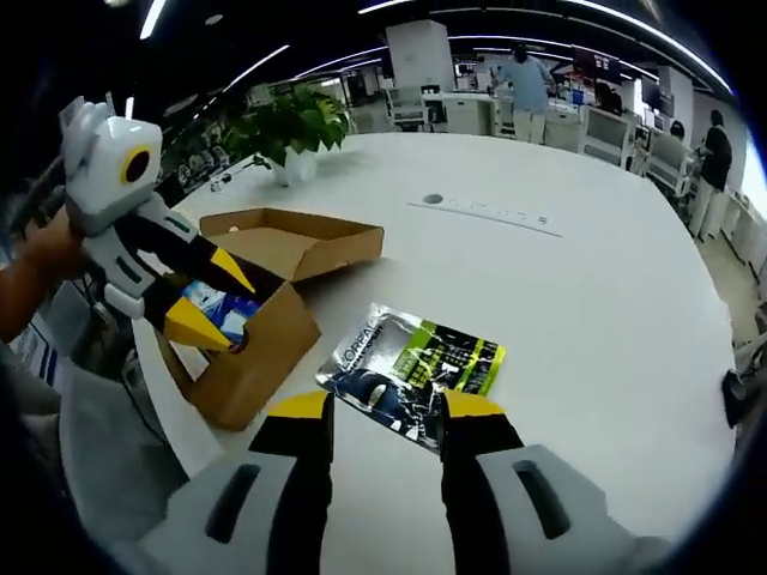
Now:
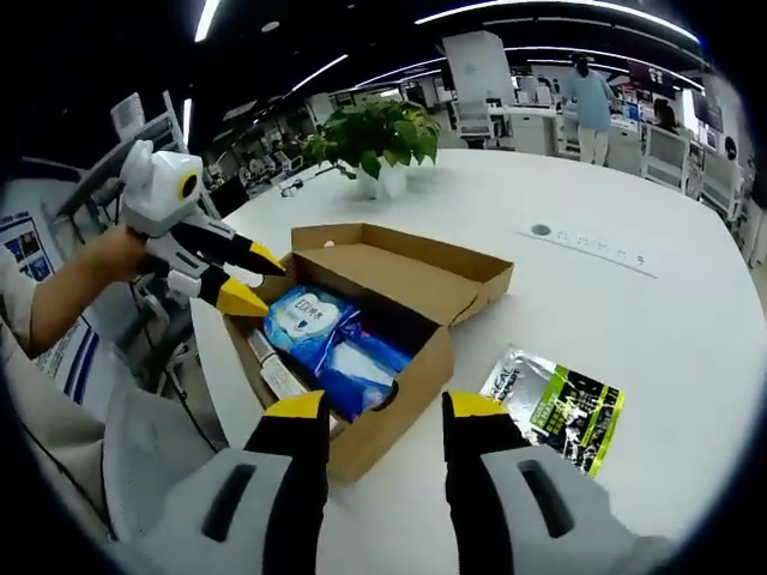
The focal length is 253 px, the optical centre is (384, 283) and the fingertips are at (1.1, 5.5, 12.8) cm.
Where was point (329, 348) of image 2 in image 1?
[220, 315]
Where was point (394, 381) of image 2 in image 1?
[245, 330]
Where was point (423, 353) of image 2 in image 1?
[268, 306]
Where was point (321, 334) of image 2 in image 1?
[218, 306]
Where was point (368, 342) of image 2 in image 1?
[251, 307]
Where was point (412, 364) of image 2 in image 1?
[259, 314]
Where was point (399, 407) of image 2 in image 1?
[259, 355]
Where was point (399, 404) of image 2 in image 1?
[257, 351]
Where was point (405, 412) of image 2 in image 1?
[273, 360]
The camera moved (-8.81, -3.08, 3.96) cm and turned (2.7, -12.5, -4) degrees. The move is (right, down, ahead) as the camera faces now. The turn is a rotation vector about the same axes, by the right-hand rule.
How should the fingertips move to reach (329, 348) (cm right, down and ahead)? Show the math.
Match in image 1: (220, 315)
Lens distortion: too large to triangulate
Depth by eye ≈ 26.9 cm
Right of the camera ≈ -6.1 cm
Down from the camera ≈ 7.2 cm
From the fingertips = (right, down, depth) - fingertips = (-6.1, 7.2, 26.9) - (1.1, 5.5, 12.8) = (-7.2, 1.7, 14.1) cm
Would the fingertips close on that exact spot? no
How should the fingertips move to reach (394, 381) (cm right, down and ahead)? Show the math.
Match in image 1: (245, 330)
Lens distortion: too large to triangulate
Depth by eye ≈ 17.5 cm
Right of the camera ≈ 0.7 cm
Down from the camera ≈ 7.2 cm
From the fingertips = (right, down, depth) - fingertips = (0.7, 7.2, 17.5) - (1.1, 5.5, 12.8) = (-0.4, 1.7, 4.7) cm
Would the fingertips close on that exact spot? no
